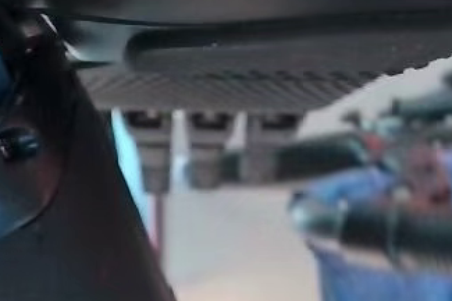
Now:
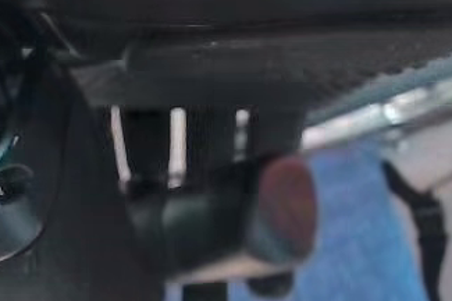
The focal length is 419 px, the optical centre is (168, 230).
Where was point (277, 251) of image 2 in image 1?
moved
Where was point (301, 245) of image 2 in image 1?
moved
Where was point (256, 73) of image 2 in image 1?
on the gripper
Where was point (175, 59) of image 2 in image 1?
on the gripper
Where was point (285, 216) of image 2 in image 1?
moved
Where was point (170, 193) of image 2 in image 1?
moved
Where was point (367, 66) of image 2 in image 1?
on the gripper
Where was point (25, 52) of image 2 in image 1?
on the gripper
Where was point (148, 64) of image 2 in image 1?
on the gripper
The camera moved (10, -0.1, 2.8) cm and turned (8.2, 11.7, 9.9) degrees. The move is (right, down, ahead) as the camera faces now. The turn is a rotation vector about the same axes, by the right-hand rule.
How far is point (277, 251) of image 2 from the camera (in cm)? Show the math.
In image 1: it moved, so can't triangulate
Depth by eye: about 10.1 cm
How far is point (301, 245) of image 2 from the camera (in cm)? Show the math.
In image 1: it moved, so can't triangulate
Depth by eye: about 10.6 cm
